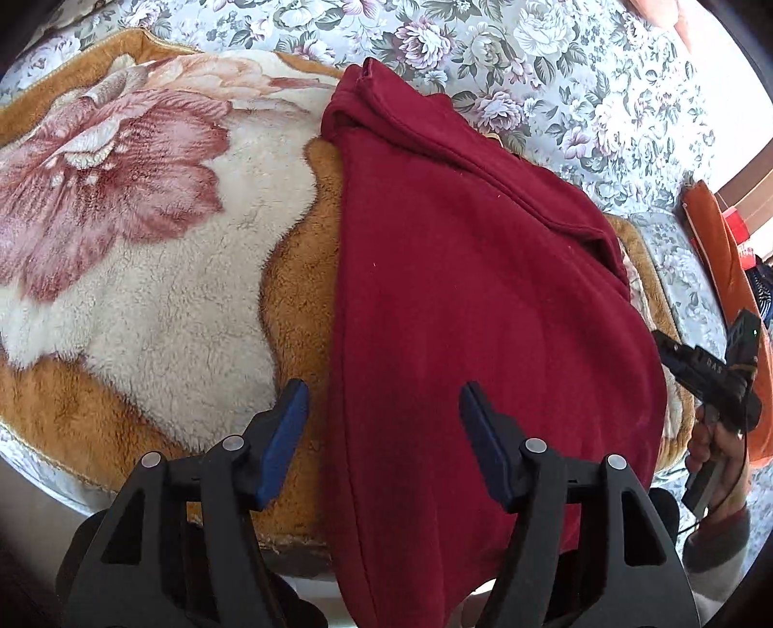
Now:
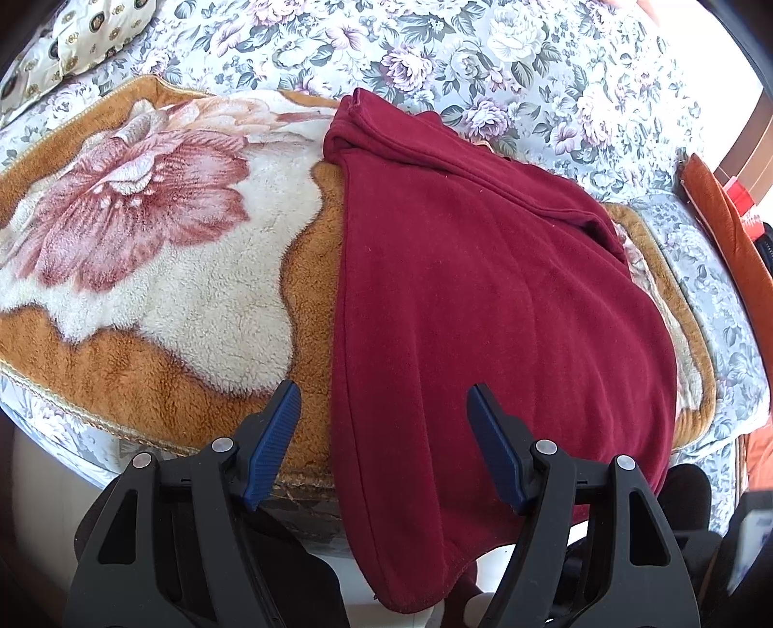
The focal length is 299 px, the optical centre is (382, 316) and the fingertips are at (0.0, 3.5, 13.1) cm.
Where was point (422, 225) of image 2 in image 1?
[430, 232]
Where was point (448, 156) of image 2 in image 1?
[461, 149]
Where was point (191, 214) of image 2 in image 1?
[151, 200]
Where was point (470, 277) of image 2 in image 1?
[476, 293]
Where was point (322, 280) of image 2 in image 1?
[312, 301]
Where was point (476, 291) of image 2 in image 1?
[482, 313]
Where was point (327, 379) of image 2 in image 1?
[318, 433]
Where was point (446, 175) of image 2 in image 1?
[456, 170]
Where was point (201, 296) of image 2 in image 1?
[159, 317]
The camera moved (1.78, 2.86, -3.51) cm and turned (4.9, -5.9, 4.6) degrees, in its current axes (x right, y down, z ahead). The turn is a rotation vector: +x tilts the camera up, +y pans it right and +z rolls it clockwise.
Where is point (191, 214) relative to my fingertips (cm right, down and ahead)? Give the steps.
Same point in image 1: (151, 200)
Lens distortion: large, but it mostly cancels out here
With the camera's turn undone = (151, 200) rotated by (-4.9, 5.9, -4.6) degrees = (195, 251)
Shift in y = 251 - 214 = 37 px
Pixels from centre = 251 - 316 = -65 px
Depth = (focal length * move down - pixels from centre * move ahead) / shift = (299 * 2.86 - (-65) * (-3.51)) / 37 = (855.14 - 228.15) / 37 = 626.99 / 37 = 16.9 cm
Right of the camera ≈ -13.4 cm
Down from the camera ≈ -7.1 cm
Offset = (right, down, depth) - fingertips = (-13.4, -7.1, 16.9) - (0.0, 3.5, 13.1) = (-13.4, -10.6, 3.8) cm
Between the fingers? no
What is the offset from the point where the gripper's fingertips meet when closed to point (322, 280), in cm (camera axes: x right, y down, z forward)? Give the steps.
Same point in image 1: (312, 301)
Lens distortion: small
With the camera's turn undone = (312, 301) rotated by (-4.9, 5.9, -4.6) degrees = (344, 331)
Shift in y = 331 - 280 = 51 px
Pixels from centre = 331 - 316 = 15 px
Depth = (focal length * move down - pixels from centre * move ahead) / shift = (299 * 2.86 - 15 * (-3.51)) / 51 = (855.14 - (-52.65)) / 51 = 907.79 / 51 = 17.8 cm
Right of the camera = (x - centre x) * depth / focal length = (322 - 382) * 17.8 / 299 = -3.6 cm
Down from the camera = (y - centre y) * depth / focal length = (280 - 316) * 17.8 / 299 = -2.1 cm
Offset = (right, down, depth) - fingertips = (-3.6, -2.1, 17.8) - (0.0, 3.5, 13.1) = (-3.6, -5.6, 4.7) cm
Between the fingers? no
